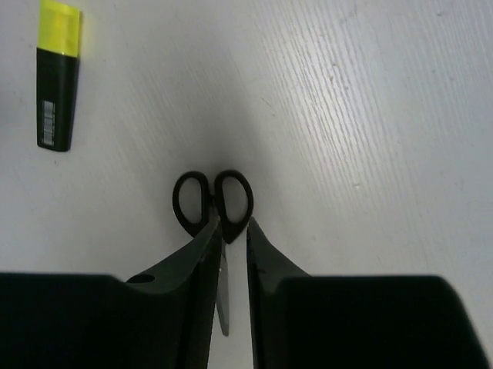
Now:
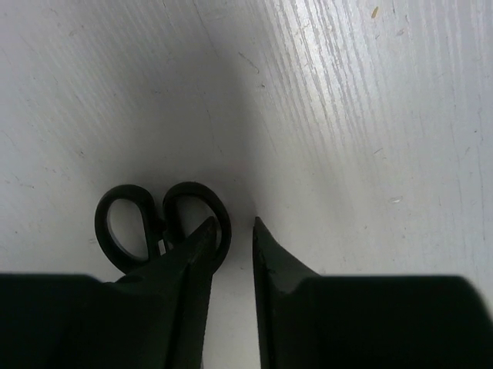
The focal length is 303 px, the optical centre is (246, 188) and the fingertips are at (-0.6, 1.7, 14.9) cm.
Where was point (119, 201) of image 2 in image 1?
[188, 179]
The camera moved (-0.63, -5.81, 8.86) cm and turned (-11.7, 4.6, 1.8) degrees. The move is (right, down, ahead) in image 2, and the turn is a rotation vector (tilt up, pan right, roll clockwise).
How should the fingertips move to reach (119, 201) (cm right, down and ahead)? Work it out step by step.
Same point in image 1: (188, 179)
Lens distortion: small
Without the rotation = (188, 179) rotated by (11.7, -4.6, -1.8) degrees = (159, 117)
Parallax in y = 117 - 201 = -84 px
Pixels from centre = 117 - 188 = -71 px
Depth = (focal length * move down - pixels from centre * move ahead) / parallax = (303 * (-5.81) - (-71) * 8.86) / (-84) = (-1760.43 - (-629.06)) / (-84) = -1131.37 / (-84) = 13.5 cm
Right of the camera = (x - centre x) * depth / focal length = (119 - 246) * 13.5 / 303 = -5.7 cm
Down from the camera = (y - centre y) * depth / focal length = (201 - 188) * 13.5 / 303 = 0.6 cm
From the fingertips = (right, down, depth) - fingertips = (-5.7, 0.6, 13.5) - (-0.6, 1.7, 14.9) = (-5.1, -1.1, -1.4) cm
Is that point where the fingertips would close? no
